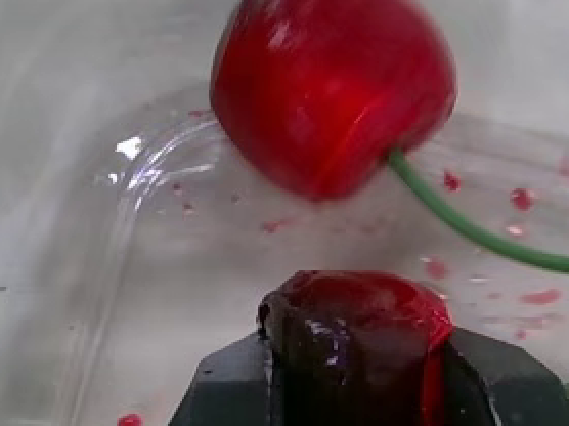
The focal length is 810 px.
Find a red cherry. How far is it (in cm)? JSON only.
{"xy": [332, 72], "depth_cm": 10.8}
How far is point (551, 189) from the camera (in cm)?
12.5
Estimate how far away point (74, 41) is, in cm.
13.4
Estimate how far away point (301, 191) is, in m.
0.12
